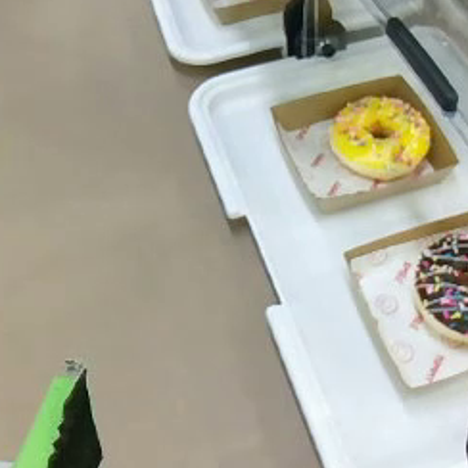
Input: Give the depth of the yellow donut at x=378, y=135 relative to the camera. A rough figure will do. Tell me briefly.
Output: The yellow donut at x=378, y=135 sits about 26 in away.
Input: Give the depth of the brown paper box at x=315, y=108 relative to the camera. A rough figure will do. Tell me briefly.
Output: The brown paper box at x=315, y=108 sits about 27 in away.
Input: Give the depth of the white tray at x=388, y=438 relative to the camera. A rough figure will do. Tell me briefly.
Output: The white tray at x=388, y=438 sits about 19 in away.
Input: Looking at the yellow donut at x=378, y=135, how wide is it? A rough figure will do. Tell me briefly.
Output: Somewhere near 4 in.
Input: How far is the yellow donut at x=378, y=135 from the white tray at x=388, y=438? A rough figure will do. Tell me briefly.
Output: approx 11 in
